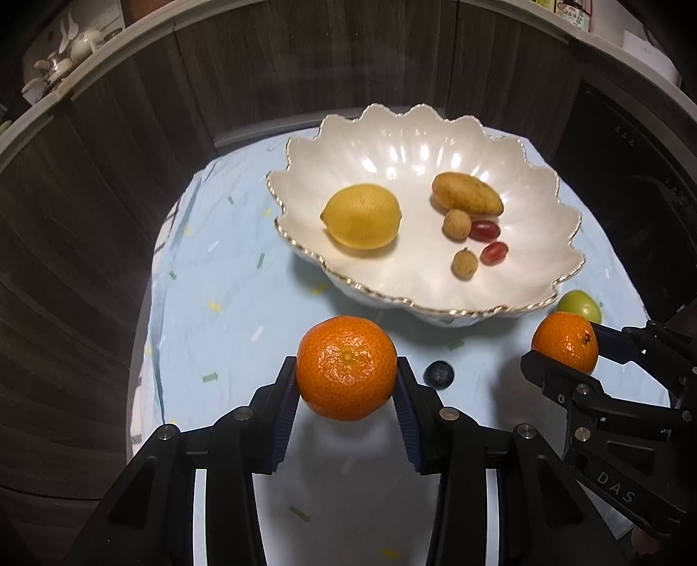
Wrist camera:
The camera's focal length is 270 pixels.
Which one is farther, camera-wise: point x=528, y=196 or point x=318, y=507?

Looks like point x=528, y=196.

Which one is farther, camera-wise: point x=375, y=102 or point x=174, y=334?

Looks like point x=375, y=102.

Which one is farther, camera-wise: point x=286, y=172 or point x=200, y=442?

Looks like point x=286, y=172.

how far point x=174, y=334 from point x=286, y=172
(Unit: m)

It comes to 0.174 metres.

